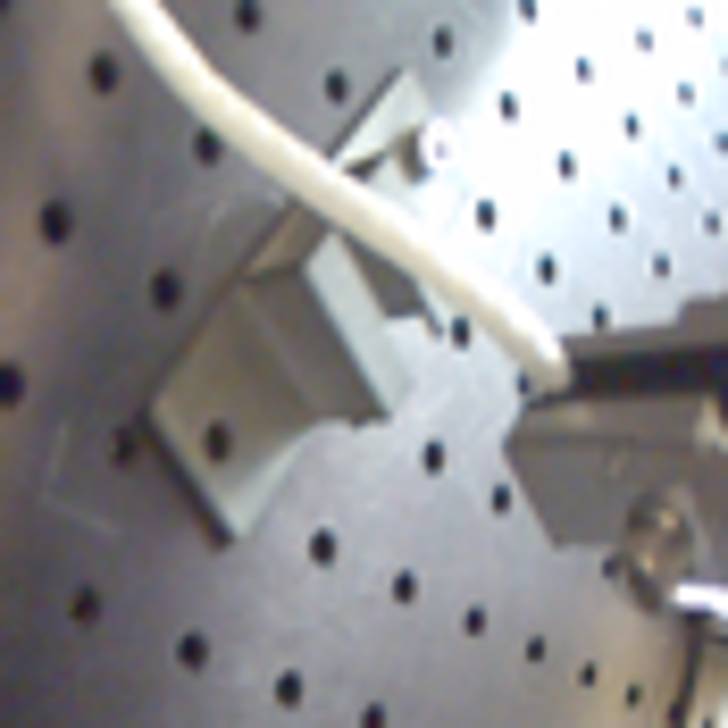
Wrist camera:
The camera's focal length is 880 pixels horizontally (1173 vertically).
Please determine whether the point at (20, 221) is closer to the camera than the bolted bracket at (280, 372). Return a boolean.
True
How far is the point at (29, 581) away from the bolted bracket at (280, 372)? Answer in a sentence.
In the real scene, the point at (29, 581) and the bolted bracket at (280, 372) are separated by 60 millimeters, point to point.
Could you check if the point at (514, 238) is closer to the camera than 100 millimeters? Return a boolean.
False
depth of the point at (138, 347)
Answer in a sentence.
The point at (138, 347) lies at roughly 167 millimeters from the camera.
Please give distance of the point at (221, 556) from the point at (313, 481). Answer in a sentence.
Measured in 3D, the distance from the point at (221, 556) to the point at (313, 481) is 25 millimeters.
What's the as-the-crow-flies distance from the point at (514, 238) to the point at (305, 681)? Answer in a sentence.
The point at (514, 238) and the point at (305, 681) sit about 101 millimeters from each other.
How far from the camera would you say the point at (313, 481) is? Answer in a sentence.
The camera is separated from the point at (313, 481) by 191 millimeters.
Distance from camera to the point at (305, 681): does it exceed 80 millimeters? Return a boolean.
True
